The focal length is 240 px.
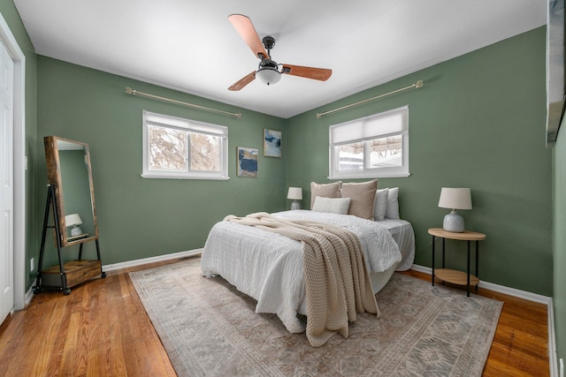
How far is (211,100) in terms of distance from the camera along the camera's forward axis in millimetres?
4094

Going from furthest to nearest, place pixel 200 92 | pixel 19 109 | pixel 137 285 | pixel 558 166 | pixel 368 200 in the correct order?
pixel 200 92 → pixel 368 200 → pixel 137 285 → pixel 19 109 → pixel 558 166

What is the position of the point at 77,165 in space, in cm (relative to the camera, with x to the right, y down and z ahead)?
(-240, -27, 279)

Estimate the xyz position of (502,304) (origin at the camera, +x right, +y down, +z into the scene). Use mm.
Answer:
(2044, 1077, 2223)

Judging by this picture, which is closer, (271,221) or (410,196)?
(271,221)

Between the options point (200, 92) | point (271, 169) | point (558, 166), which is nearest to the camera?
point (558, 166)

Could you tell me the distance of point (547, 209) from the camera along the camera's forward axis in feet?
7.38

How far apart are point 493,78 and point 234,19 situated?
107 inches

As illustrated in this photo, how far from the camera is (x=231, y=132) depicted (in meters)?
4.35

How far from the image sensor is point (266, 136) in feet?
16.0

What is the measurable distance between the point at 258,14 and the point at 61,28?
1.95 metres

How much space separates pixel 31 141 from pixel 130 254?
170 centimetres

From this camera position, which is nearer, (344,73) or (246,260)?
(246,260)

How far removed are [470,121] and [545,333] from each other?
6.77ft

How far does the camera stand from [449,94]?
9.40 ft

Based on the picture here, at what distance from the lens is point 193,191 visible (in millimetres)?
3893

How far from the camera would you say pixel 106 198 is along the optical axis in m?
3.15

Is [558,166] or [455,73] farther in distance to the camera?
[455,73]

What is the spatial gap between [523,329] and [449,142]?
1945mm

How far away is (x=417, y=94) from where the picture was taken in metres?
3.15

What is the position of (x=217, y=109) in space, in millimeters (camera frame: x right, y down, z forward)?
(-1130, -1369, 4156)

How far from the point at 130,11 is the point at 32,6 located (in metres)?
0.82

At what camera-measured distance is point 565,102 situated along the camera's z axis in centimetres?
88
